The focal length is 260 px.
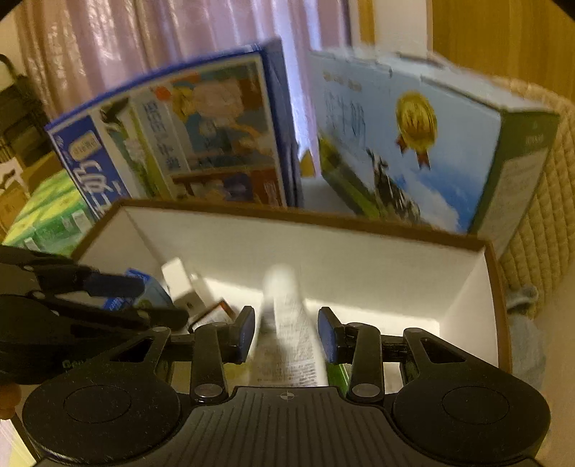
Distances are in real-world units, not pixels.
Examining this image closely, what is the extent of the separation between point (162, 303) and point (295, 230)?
5.94 inches

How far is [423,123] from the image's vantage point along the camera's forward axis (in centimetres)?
16.3

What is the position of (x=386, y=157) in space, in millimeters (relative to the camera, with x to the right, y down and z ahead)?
(93, -85, 231)

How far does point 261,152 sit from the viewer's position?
0.224 meters

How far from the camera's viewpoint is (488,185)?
0.431 ft

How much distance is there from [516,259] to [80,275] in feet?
2.085

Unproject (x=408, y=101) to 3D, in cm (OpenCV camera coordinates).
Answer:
(9.2, -11.1, 16.7)

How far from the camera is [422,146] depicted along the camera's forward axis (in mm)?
176

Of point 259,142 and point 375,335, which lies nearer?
point 375,335

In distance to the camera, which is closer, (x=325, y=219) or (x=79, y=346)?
(x=79, y=346)

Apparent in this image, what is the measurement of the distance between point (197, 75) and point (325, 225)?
155mm

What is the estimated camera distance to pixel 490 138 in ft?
0.370

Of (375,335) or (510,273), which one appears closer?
(375,335)

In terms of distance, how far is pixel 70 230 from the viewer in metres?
0.312

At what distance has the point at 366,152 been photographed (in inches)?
10.33

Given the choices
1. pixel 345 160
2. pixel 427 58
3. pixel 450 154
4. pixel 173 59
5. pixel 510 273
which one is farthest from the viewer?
pixel 173 59

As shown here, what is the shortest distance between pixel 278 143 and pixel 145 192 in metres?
0.165

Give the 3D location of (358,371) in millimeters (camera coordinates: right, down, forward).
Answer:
(20, 34, 66)

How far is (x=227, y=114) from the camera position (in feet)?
0.647

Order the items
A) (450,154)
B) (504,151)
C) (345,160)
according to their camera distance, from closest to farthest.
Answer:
1. (504,151)
2. (450,154)
3. (345,160)

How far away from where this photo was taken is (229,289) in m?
0.295

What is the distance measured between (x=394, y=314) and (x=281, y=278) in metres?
0.154

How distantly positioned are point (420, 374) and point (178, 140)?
24.8cm
